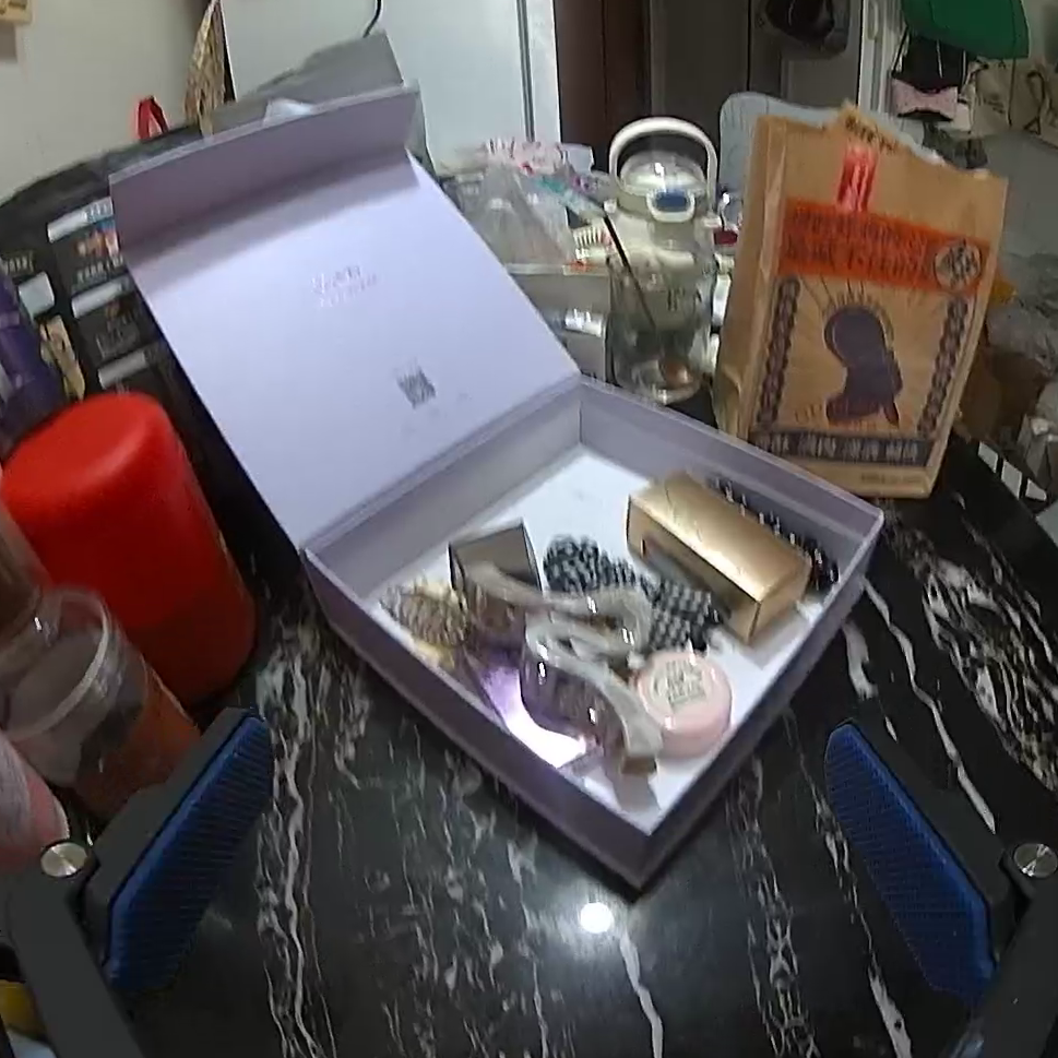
From the camera's view, compared with the red canister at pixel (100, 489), is the lilac gift box at pixel (392, 395) right or left?
a) right b) left
a) right
with the brown paper bag at pixel (865, 263) as reference, is the red canister up or down in the image
a) up b) down
b) down
Compared to the lilac gift box at pixel (392, 395), is the gold carton at pixel (677, 524) more to the left or to the right in this photo?
a) right b) left
a) right
Which horizontal direction in the frame leads the brown paper bag at pixel (865, 263) to the lilac gift box at pixel (392, 395)?
a) left b) right
a) left
